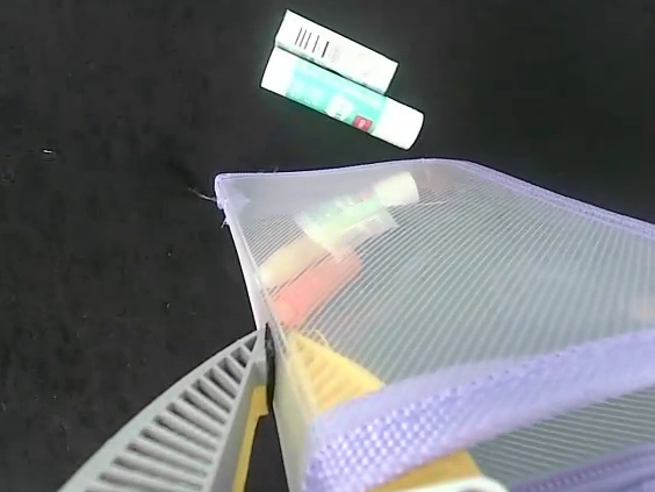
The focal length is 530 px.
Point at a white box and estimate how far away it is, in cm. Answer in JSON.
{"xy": [336, 47], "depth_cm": 28.2}
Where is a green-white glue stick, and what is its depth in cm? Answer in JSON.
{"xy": [343, 99], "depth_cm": 28.7}
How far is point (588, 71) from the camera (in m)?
0.295
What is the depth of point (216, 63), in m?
0.266
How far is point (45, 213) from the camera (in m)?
0.259
